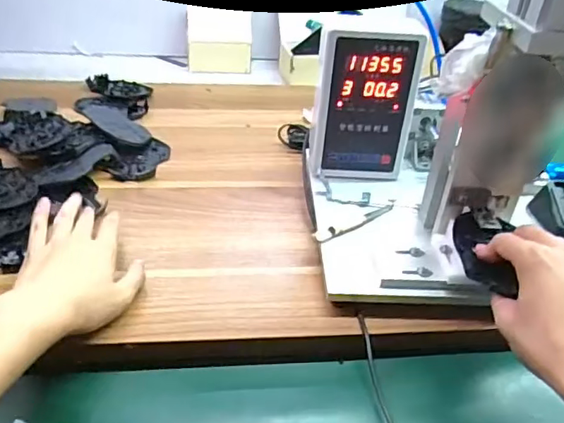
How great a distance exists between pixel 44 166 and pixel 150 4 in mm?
627

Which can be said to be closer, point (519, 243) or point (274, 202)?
point (519, 243)

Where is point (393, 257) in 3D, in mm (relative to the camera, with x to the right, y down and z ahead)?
(109, 45, 524)

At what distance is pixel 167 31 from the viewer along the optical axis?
1.141m

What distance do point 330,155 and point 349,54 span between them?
0.121 meters

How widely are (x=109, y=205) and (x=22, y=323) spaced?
0.250 metres

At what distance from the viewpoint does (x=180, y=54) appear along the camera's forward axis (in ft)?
3.776

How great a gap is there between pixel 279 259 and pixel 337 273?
0.072m

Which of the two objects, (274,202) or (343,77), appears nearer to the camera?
(343,77)

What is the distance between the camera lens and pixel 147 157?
0.704 meters

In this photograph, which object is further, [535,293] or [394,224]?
[394,224]

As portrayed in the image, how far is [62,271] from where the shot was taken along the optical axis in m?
0.438

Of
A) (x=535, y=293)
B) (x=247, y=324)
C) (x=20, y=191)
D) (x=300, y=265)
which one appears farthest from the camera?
(x=20, y=191)

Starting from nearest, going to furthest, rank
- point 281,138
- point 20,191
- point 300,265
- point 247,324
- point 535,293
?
point 535,293
point 247,324
point 300,265
point 20,191
point 281,138

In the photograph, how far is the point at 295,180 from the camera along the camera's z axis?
698 mm

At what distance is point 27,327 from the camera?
14.53 inches

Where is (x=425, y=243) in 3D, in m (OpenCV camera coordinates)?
(0.144, 0.033, 0.543)

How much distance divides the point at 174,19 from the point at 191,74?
16.1cm

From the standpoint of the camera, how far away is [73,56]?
108.5 cm

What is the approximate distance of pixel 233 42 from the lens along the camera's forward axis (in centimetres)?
105.3

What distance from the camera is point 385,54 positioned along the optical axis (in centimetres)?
57.6

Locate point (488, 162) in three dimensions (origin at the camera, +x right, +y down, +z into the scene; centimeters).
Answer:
(18.7, -4.5, 48.8)

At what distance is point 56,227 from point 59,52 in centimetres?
74.5
